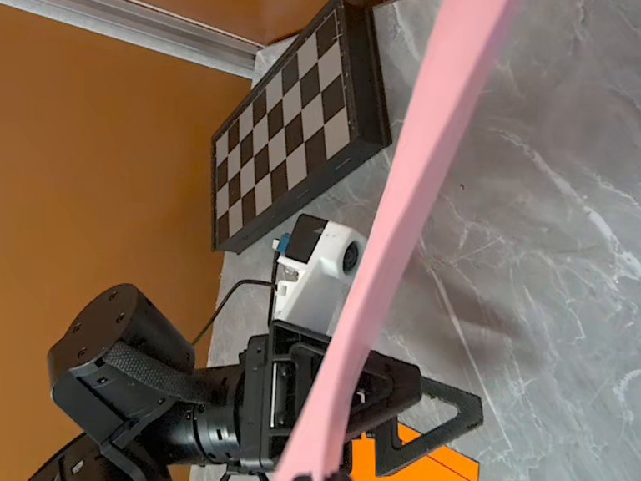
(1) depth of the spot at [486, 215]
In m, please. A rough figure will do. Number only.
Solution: 0.41
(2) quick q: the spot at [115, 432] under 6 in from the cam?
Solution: No
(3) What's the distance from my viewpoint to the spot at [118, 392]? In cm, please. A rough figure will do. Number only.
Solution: 34
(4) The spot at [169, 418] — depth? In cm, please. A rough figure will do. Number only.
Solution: 37
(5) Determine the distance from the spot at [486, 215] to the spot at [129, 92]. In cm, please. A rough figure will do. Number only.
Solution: 54
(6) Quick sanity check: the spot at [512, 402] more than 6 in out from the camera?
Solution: Yes
